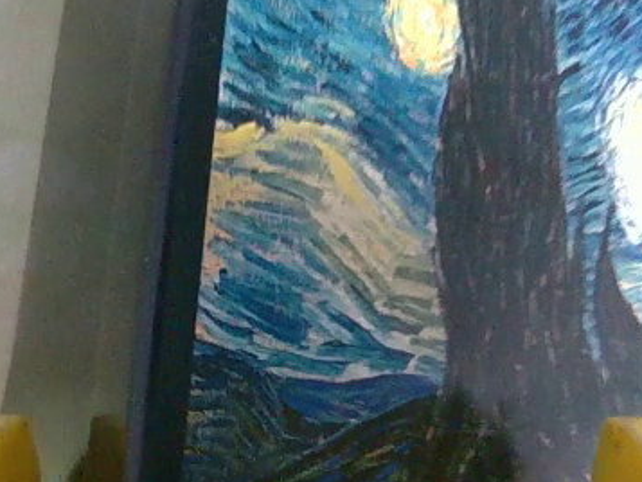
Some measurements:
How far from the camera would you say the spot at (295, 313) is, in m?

around 0.084 m

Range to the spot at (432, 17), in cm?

around 9.7 cm

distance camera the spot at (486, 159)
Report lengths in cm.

around 10.1 cm

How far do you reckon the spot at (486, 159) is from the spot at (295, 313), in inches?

around 1.5 in

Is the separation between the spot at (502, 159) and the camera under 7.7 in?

yes

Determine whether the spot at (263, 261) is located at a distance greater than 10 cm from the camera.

no

